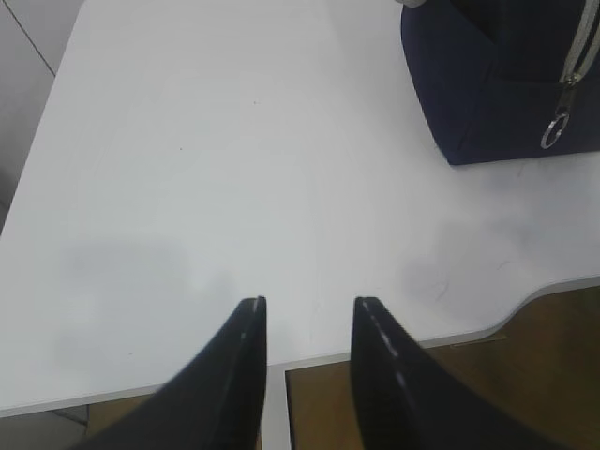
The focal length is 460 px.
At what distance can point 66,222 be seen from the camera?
44.4cm

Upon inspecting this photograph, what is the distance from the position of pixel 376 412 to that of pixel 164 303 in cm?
31.3

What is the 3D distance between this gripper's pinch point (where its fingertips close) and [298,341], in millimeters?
228

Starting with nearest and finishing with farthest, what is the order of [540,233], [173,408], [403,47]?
[173,408] → [540,233] → [403,47]

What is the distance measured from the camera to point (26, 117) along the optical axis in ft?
2.37

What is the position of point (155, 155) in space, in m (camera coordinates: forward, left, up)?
(0.481, 0.151, 0.057)

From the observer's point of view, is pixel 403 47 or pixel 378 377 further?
pixel 403 47

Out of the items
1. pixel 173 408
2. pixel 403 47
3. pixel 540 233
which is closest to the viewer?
pixel 173 408

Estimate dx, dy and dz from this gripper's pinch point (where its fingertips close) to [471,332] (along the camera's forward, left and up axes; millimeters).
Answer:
(204, -116, -50)

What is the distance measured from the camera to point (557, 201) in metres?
0.37

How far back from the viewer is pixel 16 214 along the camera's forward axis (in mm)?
462

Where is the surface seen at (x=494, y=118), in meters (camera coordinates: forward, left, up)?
(0.350, -0.147, 0.069)

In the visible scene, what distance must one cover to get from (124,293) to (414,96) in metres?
0.33

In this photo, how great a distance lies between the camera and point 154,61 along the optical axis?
583 millimetres

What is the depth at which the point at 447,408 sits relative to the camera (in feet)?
0.23

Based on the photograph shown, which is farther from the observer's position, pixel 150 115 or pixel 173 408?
pixel 150 115

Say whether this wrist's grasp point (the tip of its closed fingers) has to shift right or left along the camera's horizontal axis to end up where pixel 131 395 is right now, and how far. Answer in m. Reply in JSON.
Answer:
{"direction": "left", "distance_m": 0.126}

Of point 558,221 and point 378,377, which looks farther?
point 558,221

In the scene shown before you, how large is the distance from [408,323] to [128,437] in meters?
0.29

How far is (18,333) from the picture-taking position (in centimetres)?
38.1

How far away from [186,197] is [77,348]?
15.6 centimetres

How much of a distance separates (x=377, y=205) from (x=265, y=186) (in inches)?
4.18

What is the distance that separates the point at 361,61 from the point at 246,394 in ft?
1.56

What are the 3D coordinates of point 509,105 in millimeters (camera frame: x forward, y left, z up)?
(338, -152, 76)

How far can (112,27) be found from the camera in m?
0.65

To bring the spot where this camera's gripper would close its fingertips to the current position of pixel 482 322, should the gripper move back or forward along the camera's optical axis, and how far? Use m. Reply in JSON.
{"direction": "forward", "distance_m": 0.206}

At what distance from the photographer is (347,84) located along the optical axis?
19.52 inches
